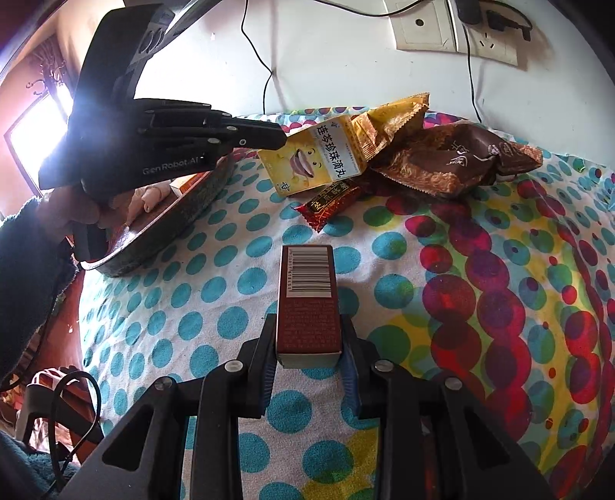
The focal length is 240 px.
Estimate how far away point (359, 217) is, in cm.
18.4
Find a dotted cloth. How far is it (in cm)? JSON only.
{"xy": [494, 287], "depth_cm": 11.3}
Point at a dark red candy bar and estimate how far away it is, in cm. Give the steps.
Pixel: (340, 195)
Edge pixels: (321, 191), (339, 212)
Span in the image = sqrt((339 - 321)^2 + (212 - 191)^2) = 28 px
Actual span ≈ 2.2 cm
Depth = focal length * actual span / span in the image = 240 * 2.2 / 28 = 18.9 cm
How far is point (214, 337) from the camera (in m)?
0.149
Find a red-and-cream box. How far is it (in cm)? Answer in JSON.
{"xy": [308, 337], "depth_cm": 9.9}
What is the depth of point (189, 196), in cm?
23.0
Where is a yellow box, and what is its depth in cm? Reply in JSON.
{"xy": [323, 153], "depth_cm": 17.5}
